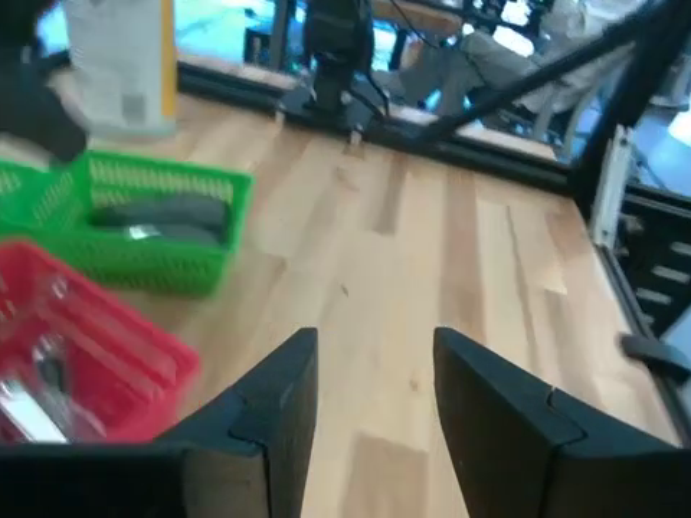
> Tell me the distance between the camera and the spot at pixel (x=406, y=112). Report lengths in centimetres.
72.5
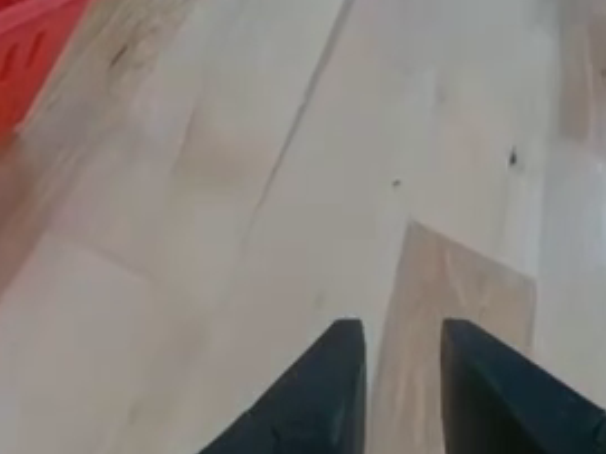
> Tell me the distance between the camera and the spot at pixel (x=493, y=278). Report lengths in centimetres.
21.9
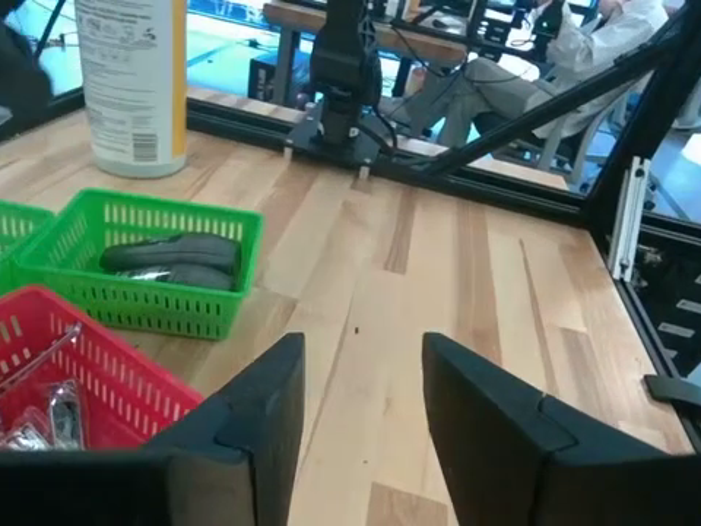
> Tell me the distance between the camera and the spot at pixel (x=525, y=500). Report lengths in centimetres.
6.4
